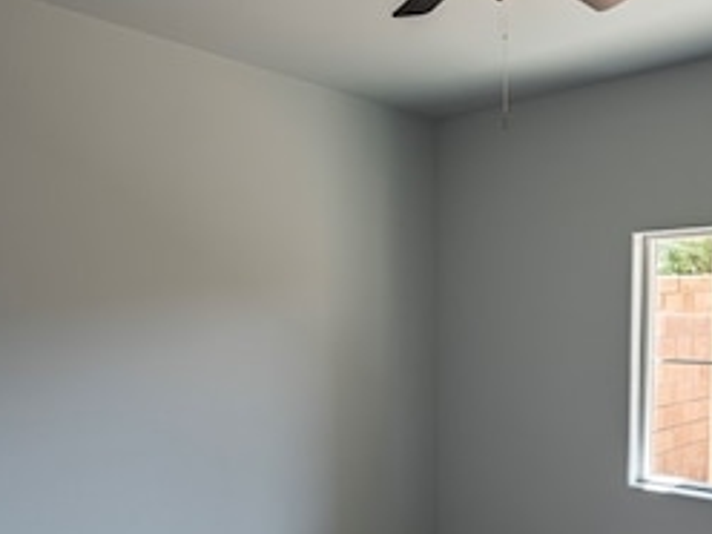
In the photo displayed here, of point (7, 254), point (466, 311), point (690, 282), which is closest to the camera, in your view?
point (7, 254)

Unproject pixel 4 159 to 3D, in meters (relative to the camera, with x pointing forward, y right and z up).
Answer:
(2.59, -1.10, 0.31)

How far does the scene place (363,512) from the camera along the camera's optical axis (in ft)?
11.7

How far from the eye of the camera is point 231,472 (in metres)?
3.07

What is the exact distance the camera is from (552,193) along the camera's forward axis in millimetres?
3508

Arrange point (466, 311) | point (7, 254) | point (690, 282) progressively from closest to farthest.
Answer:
point (7, 254) < point (690, 282) < point (466, 311)

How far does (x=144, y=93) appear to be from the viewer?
2.95m

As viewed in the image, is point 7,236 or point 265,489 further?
point 265,489

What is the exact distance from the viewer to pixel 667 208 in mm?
3107

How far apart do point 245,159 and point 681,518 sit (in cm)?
234

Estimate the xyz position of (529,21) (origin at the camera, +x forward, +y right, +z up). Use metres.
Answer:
(2.73, 0.61, 0.82)

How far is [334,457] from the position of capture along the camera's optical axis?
3468 mm

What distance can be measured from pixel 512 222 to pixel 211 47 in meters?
1.54

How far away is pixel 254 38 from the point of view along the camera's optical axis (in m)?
2.98

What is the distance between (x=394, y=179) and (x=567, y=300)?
3.41ft

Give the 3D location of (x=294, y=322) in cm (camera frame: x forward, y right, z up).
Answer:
(336, -26, -27)

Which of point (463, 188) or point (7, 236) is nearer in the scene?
point (7, 236)

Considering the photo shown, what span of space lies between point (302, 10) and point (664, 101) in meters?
1.51

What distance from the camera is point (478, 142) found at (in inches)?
151

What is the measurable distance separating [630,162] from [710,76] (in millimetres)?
443

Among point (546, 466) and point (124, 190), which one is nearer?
point (124, 190)

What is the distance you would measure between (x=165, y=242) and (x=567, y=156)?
1.79 m

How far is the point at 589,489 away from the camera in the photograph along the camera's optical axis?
328 cm
